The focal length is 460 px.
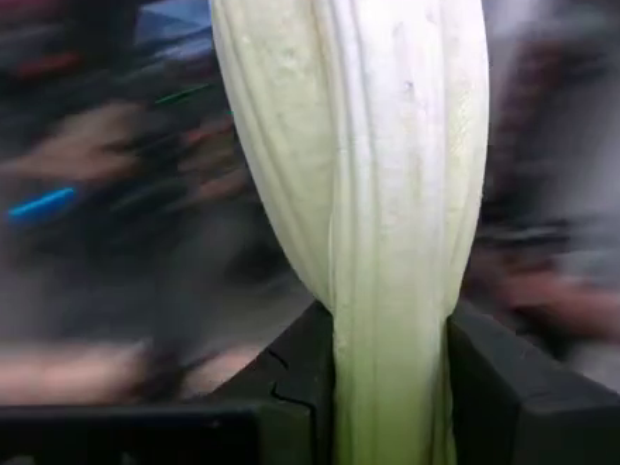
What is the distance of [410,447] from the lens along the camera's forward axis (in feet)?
0.249

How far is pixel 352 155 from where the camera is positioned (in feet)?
0.245

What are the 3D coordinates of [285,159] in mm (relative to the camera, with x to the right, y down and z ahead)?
(-4, -13, 81)

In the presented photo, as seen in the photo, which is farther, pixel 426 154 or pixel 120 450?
pixel 426 154

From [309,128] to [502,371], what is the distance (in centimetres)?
5.0

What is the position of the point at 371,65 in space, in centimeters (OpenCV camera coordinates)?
(1.0, -2.8, 7.6)

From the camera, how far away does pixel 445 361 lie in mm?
84

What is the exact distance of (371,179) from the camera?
7.4 cm

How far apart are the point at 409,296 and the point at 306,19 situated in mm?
51

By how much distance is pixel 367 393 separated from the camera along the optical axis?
0.244ft

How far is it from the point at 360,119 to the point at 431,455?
59 millimetres

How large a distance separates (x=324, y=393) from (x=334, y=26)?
0.196 feet

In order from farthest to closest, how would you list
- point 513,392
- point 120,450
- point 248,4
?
point 248,4
point 513,392
point 120,450

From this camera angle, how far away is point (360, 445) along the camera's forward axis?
0.247 feet

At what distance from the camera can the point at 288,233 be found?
8.3 centimetres

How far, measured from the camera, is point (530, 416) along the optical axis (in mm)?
55

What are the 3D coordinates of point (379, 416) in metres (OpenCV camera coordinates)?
(0.012, 0.031, 0.075)

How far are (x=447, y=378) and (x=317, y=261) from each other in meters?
0.033

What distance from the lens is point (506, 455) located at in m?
0.062

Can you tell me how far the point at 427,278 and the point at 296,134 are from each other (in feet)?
0.110

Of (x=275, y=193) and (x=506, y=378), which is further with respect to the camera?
(x=275, y=193)

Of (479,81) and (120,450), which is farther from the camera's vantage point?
(479,81)

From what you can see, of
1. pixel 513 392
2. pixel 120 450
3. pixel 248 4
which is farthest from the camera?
pixel 248 4
